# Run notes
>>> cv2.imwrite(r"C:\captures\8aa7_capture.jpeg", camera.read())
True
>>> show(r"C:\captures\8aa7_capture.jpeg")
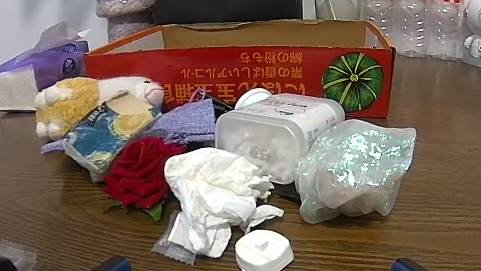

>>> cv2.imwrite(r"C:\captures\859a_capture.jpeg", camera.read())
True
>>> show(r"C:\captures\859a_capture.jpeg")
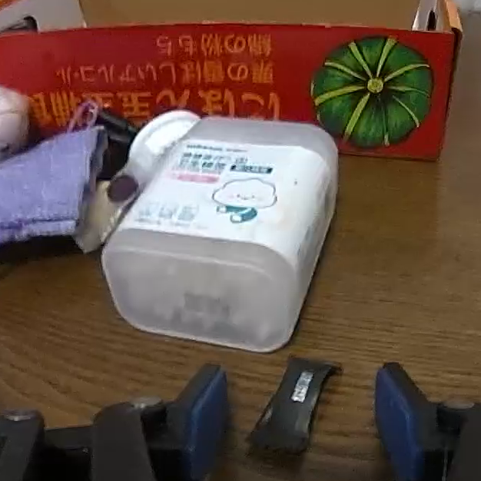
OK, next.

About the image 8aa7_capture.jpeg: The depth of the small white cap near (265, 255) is 19.1 cm.
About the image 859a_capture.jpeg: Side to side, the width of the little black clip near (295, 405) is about 1.4 cm.
